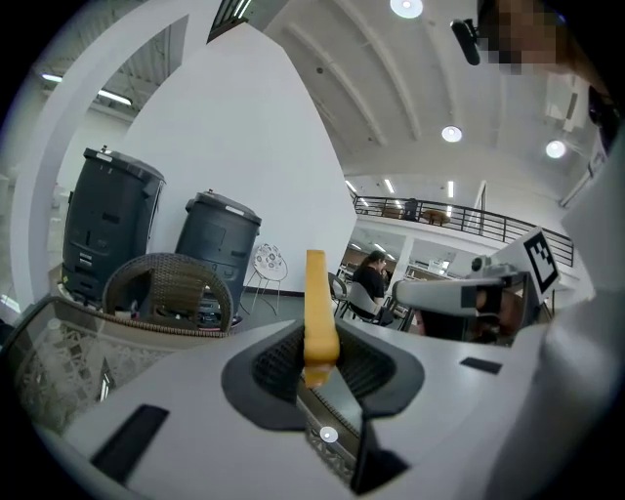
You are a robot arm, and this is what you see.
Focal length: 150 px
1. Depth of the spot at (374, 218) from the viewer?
It's about 4.96 m away.
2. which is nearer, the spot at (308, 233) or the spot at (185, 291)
Going with the spot at (185, 291).
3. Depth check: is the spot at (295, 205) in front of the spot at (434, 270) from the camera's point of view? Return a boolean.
True
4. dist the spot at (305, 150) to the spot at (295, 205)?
Roughly 0.88 m in a straight line.
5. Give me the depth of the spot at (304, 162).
About 2.08 m.
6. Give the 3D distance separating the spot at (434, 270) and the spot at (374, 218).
Around 2.58 m, point to point.
